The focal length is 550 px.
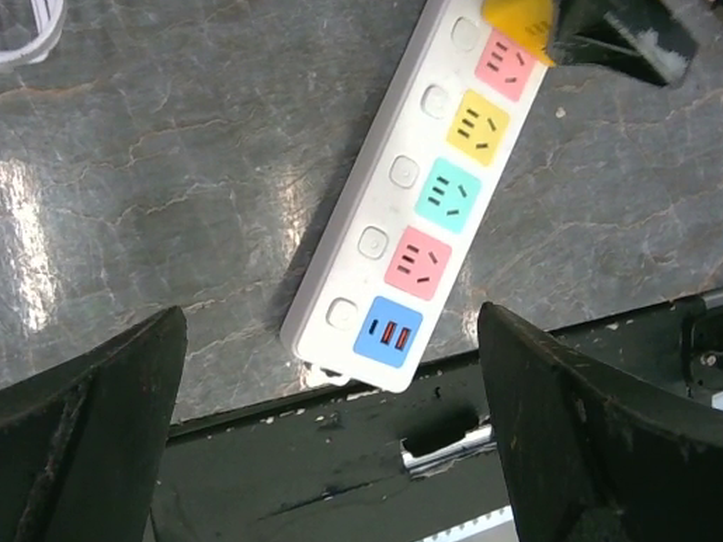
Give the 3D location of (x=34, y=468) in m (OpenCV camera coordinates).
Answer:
(-0.045, 0.027, 0.074)

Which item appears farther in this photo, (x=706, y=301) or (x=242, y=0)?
(x=706, y=301)

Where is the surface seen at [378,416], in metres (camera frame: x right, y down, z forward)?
(0.010, 0.092, 0.352)

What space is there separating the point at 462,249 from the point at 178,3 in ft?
0.66

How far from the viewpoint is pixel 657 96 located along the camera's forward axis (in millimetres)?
400

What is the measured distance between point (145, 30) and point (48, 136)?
2.77 inches

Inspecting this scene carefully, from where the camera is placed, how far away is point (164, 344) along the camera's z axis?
0.428ft

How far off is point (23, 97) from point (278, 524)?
0.894ft

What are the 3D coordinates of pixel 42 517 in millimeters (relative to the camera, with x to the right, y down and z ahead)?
(-45, 35, 77)

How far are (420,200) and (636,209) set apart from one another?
20.1 cm

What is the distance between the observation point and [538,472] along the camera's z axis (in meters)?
0.11

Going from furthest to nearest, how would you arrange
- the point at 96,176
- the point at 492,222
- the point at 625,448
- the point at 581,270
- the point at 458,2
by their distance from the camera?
the point at 581,270, the point at 492,222, the point at 458,2, the point at 96,176, the point at 625,448

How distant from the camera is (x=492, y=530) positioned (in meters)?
0.40

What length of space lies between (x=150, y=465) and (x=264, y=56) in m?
0.23

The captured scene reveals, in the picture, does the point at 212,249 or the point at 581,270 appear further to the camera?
the point at 581,270

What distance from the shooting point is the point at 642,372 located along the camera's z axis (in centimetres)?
43.7

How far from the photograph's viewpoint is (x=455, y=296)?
360 mm

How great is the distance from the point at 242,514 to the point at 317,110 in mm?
238

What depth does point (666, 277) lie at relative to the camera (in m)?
0.43

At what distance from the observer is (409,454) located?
363 mm

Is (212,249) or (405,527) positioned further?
(405,527)

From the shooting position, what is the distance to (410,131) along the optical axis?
0.29m

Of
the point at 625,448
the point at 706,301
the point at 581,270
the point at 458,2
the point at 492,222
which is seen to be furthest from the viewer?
the point at 706,301
